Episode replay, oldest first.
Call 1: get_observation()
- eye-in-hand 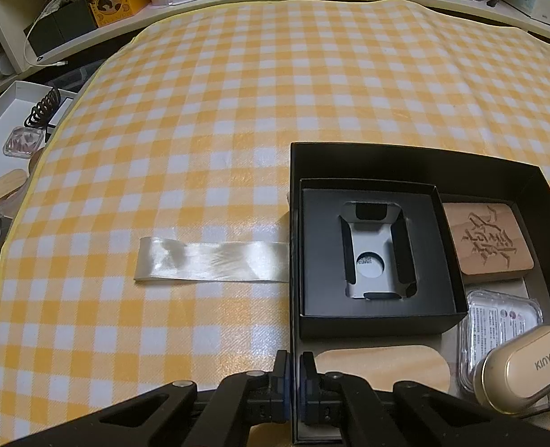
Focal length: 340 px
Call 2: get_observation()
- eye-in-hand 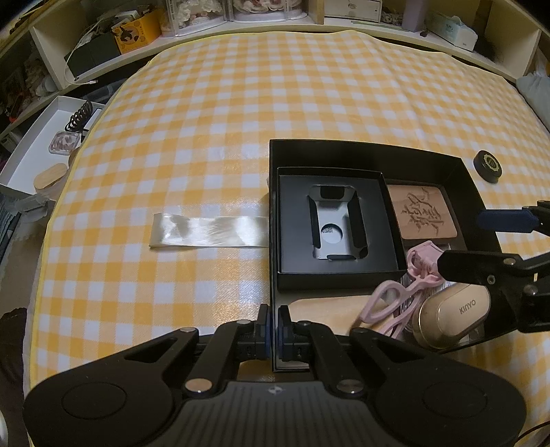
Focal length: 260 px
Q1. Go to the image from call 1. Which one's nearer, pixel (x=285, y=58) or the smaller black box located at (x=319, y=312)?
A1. Between pixel (x=285, y=58) and the smaller black box located at (x=319, y=312), the one closer to the camera is the smaller black box located at (x=319, y=312).

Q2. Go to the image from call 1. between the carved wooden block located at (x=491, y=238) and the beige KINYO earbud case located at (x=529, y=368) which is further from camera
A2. Between the beige KINYO earbud case located at (x=529, y=368) and the carved wooden block located at (x=491, y=238), the one that lies farther from the camera is the carved wooden block.

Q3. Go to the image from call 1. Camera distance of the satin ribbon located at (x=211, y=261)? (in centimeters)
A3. The satin ribbon located at (x=211, y=261) lies at roughly 23.4cm from the camera.

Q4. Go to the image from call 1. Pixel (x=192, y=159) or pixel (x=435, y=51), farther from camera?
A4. Between pixel (x=435, y=51) and pixel (x=192, y=159), the one that lies farther from the camera is pixel (x=435, y=51).

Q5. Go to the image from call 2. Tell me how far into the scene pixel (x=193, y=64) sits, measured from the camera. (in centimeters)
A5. The estimated depth of pixel (x=193, y=64) from the camera is 35.6cm.

